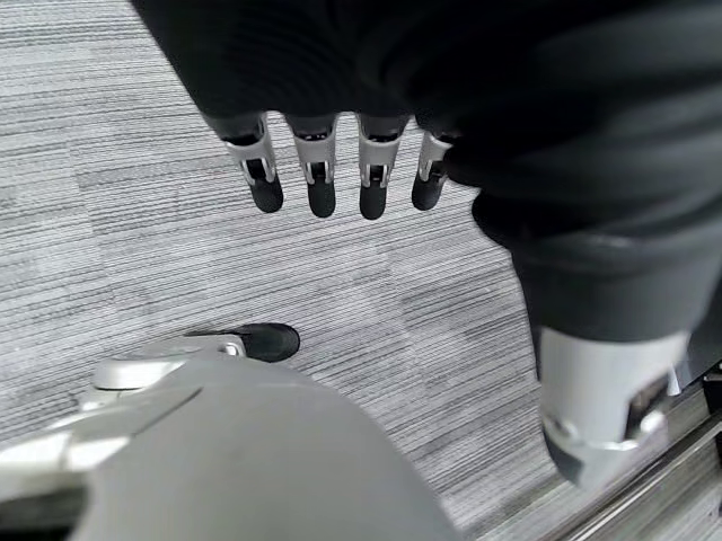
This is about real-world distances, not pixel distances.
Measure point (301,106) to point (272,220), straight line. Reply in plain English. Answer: Point (301,106) and point (272,220) are 56.1 centimetres apart.
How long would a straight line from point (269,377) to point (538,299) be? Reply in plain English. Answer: A straight line from point (269,377) to point (538,299) would be 11.9 centimetres long.
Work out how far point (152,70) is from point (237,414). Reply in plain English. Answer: The estimated distance from point (237,414) to point (152,70) is 68.3 centimetres.
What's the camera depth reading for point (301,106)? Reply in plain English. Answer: The depth of point (301,106) is 8.5 centimetres.
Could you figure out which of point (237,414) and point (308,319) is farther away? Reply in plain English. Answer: Between point (237,414) and point (308,319), the object deeper in the scene is point (308,319).
